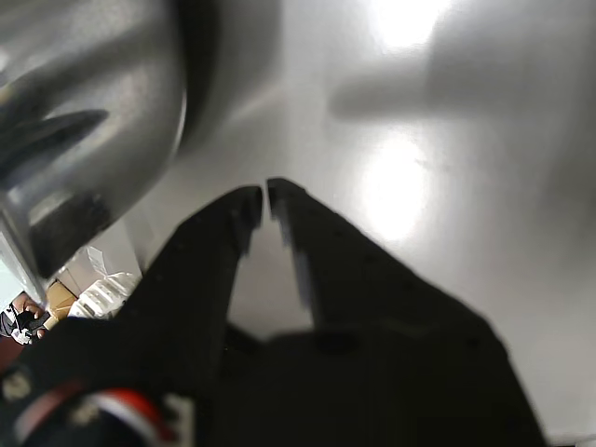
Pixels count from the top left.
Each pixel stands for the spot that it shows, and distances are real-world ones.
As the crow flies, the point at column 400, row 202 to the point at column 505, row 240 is 0.042 m.
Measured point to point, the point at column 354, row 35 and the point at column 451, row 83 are 0.034 m apart.
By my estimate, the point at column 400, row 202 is 0.144 m from the camera.
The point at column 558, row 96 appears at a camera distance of 0.086 m.
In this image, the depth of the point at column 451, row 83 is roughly 0.106 m.
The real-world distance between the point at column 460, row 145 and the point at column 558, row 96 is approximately 0.039 m.
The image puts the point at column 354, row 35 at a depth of 0.113 m.
